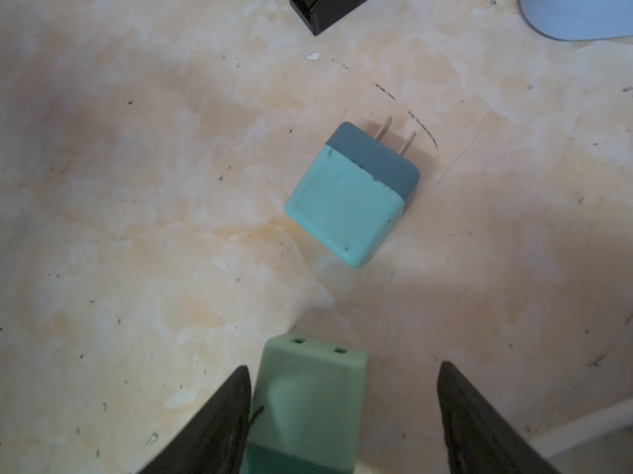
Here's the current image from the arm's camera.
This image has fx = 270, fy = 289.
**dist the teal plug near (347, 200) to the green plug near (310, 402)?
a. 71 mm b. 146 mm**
a

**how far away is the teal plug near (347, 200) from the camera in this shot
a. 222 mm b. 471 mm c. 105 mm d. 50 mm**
c

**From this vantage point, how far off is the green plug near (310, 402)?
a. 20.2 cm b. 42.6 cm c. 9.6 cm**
c

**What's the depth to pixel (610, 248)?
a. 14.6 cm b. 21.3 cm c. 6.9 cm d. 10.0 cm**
d

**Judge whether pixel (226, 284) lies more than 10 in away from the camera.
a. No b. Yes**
a

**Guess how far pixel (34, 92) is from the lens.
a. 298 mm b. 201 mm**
b

